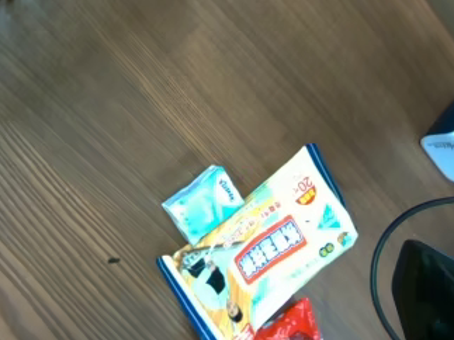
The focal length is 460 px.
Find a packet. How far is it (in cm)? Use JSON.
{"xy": [236, 274], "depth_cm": 48.5}
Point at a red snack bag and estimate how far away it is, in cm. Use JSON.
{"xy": [288, 330], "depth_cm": 51.1}
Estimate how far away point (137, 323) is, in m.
0.481
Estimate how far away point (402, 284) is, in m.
0.093
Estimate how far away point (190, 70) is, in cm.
51.0
